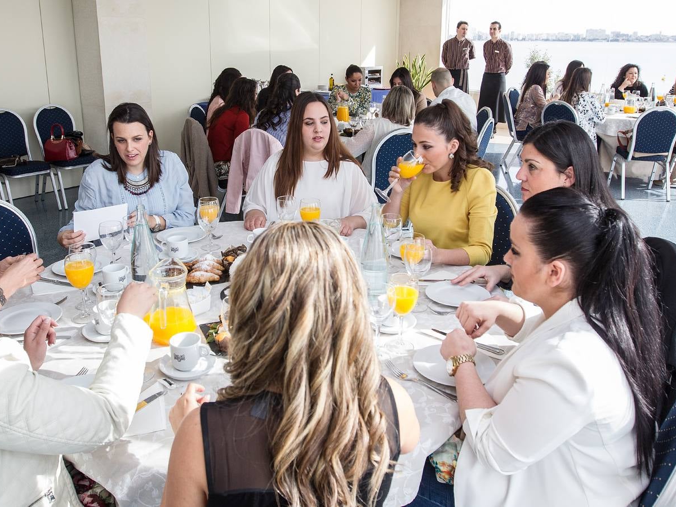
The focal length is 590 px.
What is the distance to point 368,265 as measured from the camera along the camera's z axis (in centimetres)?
193

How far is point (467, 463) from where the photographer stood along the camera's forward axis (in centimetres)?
131

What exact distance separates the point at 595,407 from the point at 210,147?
4437mm

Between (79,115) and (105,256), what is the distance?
4555 mm

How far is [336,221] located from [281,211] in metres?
0.24

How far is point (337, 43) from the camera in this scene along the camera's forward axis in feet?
31.6

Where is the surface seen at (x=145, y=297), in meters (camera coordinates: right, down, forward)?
(-0.45, 0.10, 1.33)

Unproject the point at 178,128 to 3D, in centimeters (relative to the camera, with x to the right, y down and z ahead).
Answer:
(-191, -149, 692)

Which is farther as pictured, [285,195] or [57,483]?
[285,195]

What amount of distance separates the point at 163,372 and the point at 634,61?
11366 mm

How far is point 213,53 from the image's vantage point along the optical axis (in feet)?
23.9

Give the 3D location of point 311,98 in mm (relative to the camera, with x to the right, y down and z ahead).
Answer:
(-136, -773, 2929)

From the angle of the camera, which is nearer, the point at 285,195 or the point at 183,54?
the point at 285,195

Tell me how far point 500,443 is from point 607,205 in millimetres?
859

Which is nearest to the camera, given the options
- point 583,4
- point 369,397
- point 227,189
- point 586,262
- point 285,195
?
point 369,397

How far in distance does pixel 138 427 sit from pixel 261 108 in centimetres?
446

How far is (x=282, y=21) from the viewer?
8371mm

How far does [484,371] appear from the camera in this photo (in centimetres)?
151

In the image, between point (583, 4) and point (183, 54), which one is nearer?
point (183, 54)

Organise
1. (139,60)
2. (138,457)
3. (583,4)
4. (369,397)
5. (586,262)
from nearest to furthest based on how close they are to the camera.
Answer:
(369,397)
(138,457)
(586,262)
(139,60)
(583,4)

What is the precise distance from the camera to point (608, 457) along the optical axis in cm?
126

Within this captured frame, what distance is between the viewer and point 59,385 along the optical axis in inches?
42.3

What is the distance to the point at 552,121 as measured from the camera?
2.27 metres
